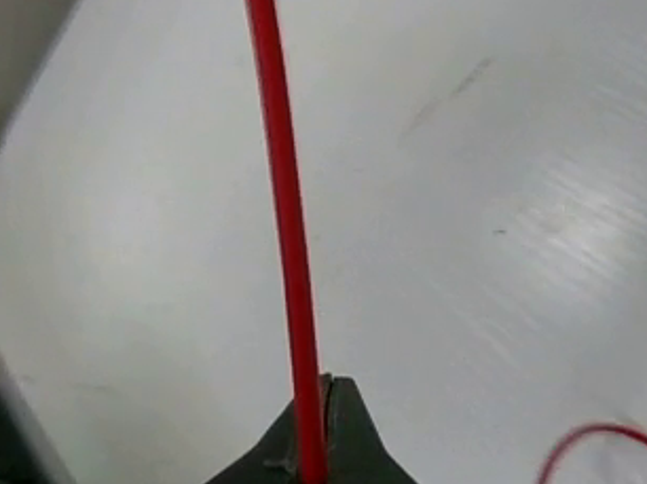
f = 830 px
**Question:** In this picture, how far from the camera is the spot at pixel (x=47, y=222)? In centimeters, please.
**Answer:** 54.2 centimeters

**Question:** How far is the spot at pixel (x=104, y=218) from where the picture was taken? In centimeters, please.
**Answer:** 50.5 centimeters

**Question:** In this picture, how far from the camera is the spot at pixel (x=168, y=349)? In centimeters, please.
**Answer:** 44.0 centimeters

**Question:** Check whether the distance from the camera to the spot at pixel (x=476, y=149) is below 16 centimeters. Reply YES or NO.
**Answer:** NO

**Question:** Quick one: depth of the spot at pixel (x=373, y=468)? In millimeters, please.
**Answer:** 99 millimeters

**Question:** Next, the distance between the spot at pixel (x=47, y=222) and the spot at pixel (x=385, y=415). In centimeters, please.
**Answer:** 29.4 centimeters

